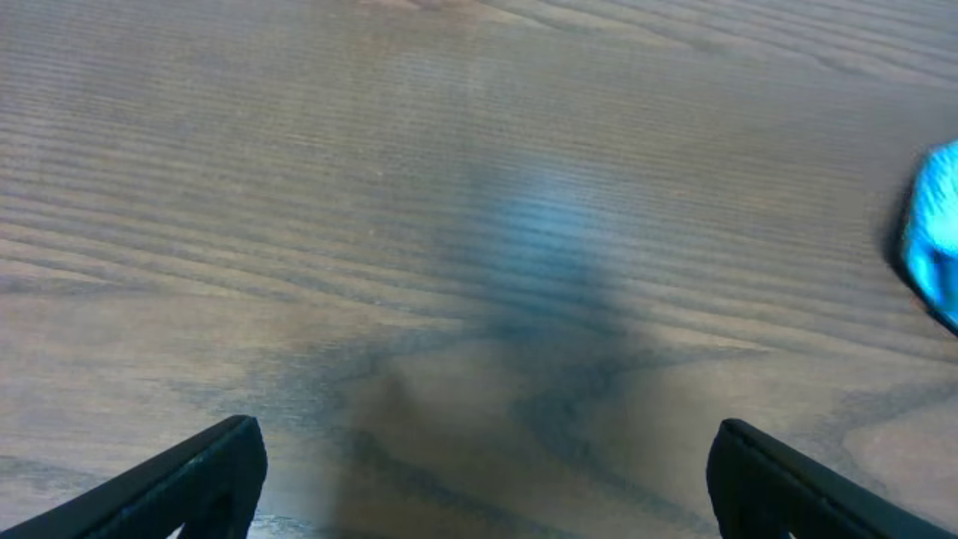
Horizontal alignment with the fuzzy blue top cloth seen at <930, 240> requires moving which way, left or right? right
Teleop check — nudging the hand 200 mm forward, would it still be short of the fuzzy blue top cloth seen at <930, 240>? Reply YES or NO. NO
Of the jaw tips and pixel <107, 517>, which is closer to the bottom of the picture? pixel <107, 517>
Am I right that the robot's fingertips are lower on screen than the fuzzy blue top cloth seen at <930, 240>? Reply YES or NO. YES
